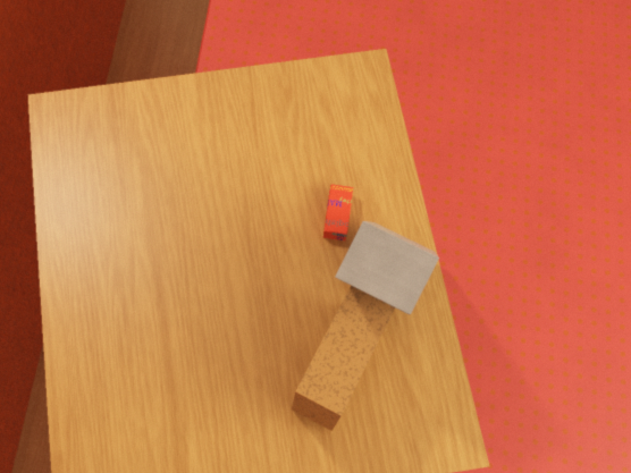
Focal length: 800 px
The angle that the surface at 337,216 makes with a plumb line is 90 deg.
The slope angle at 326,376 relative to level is 0 deg.
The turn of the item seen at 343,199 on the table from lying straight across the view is 83 deg.
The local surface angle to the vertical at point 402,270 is 65 deg.
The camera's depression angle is 68 deg.
